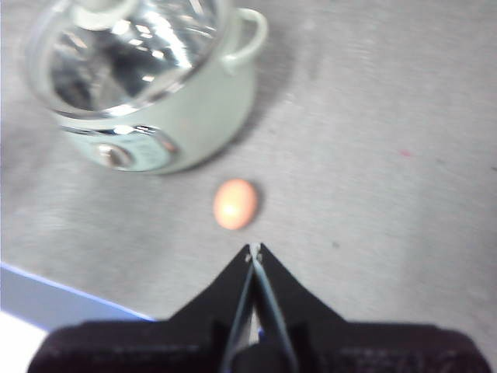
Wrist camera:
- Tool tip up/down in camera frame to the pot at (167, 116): Up
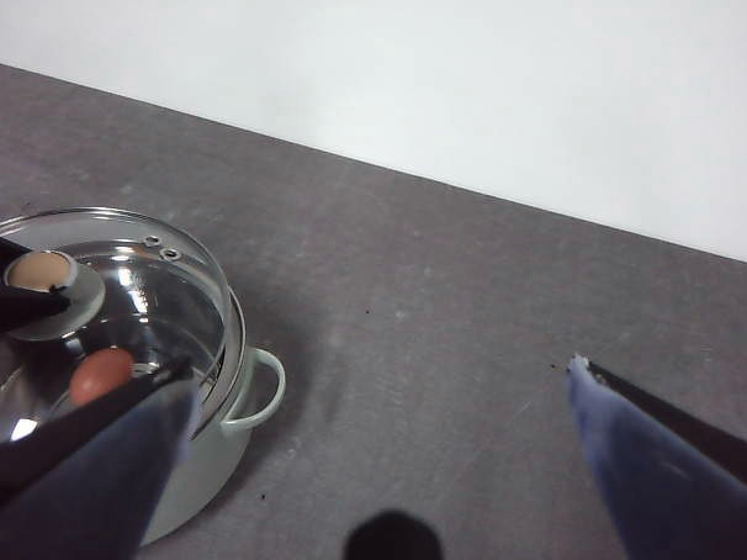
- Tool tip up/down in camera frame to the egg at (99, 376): Down
